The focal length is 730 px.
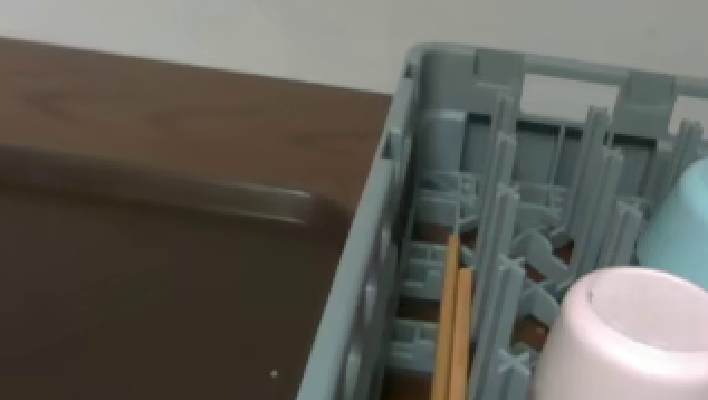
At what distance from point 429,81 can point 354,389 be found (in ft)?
0.81

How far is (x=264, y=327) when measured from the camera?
36.4cm

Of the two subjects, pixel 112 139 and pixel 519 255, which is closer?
pixel 519 255

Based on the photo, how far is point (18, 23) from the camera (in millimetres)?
665

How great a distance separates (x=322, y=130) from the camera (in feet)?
1.84

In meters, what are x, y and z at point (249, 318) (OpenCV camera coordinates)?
(-0.051, 0.059, 0.370)

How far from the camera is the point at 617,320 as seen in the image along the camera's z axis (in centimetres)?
20.9

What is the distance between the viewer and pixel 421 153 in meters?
0.46

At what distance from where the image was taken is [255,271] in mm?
404

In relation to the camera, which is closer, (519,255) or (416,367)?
(416,367)

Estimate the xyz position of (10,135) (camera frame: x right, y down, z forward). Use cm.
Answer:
(-22.8, -4.3, 51.8)

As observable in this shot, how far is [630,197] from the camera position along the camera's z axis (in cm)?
45.4

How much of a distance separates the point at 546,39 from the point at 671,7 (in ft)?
0.33

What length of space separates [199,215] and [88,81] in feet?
0.72

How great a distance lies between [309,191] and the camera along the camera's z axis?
0.45 metres

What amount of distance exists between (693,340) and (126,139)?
1.384 ft

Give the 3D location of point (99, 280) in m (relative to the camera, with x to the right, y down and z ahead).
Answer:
(-0.128, 0.041, 0.389)

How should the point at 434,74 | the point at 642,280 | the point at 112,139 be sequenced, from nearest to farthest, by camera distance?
the point at 642,280
the point at 434,74
the point at 112,139

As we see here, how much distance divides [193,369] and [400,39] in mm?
356

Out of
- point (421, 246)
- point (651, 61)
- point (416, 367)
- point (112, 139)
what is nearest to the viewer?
point (416, 367)

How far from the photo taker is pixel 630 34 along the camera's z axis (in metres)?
0.56

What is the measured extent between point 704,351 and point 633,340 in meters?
0.02

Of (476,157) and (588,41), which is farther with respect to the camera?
(588,41)
